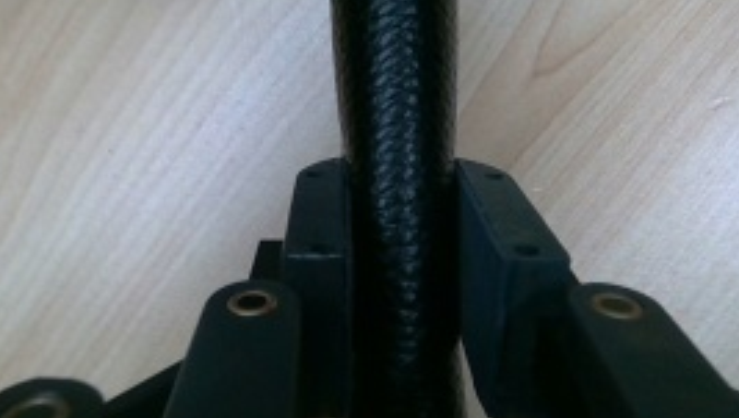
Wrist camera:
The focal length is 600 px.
the spot at x=690, y=114 vs the case at x=391, y=37, which is further away
Measured from the camera, the farther of the spot at x=690, y=114 and the case at x=391, y=37 is the spot at x=690, y=114.
What's the camera's distance to the spot at x=446, y=292 in cm?
The depth of the spot at x=446, y=292 is 9.6 centimeters.
Check whether the distance from the camera to the spot at x=319, y=303 is below 6 centimeters. Return a boolean.
False
